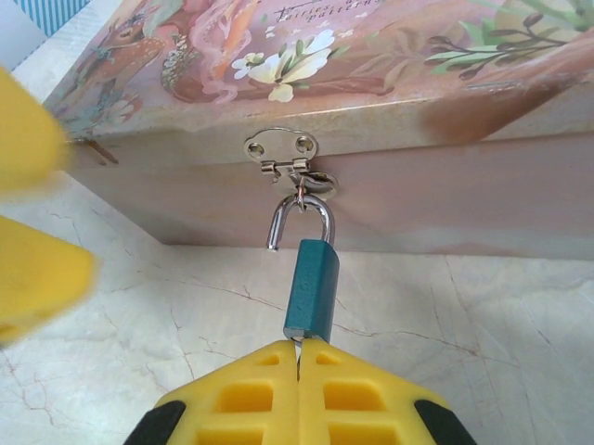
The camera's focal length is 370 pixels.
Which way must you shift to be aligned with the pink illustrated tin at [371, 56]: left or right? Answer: The pink illustrated tin at [371, 56]? right.
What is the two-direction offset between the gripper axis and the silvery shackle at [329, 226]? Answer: The sideways and vertical offset from the gripper's axis to the silvery shackle at [329, 226] is 1.0cm right and 2.0cm up.
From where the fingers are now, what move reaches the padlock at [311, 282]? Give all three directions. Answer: Roughly 0.3cm right, 1.8cm up and 0.9cm forward.
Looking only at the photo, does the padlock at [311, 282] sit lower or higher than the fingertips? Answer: The padlock at [311, 282] is higher in the photo.
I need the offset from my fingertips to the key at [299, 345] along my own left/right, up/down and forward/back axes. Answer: 0.0cm right, 0.6cm up and 0.1cm back, relative to the hand.
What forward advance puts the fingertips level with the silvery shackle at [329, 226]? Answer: 3.6cm ahead.
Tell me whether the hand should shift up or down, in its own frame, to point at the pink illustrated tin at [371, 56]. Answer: To aim directly at the pink illustrated tin at [371, 56], the end effector must shift, in its own frame, up.
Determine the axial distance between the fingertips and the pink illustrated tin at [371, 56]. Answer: That'd be 4.1cm.
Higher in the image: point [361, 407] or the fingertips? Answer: The fingertips are higher in the image.
